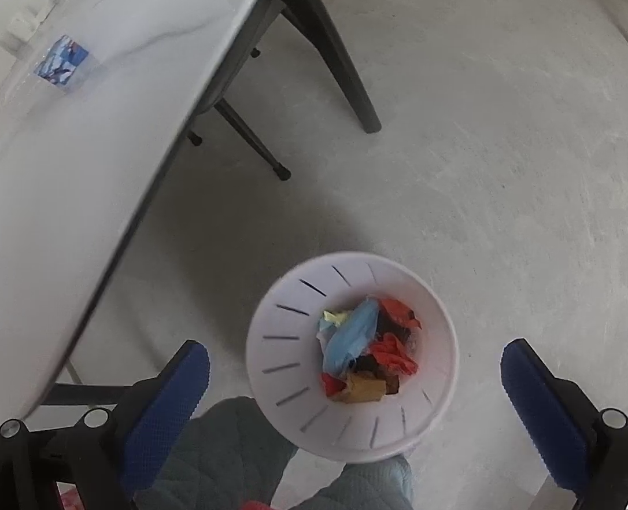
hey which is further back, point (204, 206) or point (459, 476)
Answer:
point (204, 206)
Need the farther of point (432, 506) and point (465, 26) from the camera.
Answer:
point (465, 26)
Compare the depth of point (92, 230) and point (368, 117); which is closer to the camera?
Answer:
point (92, 230)
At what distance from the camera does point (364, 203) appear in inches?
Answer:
39.6
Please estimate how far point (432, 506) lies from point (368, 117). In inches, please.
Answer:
43.4
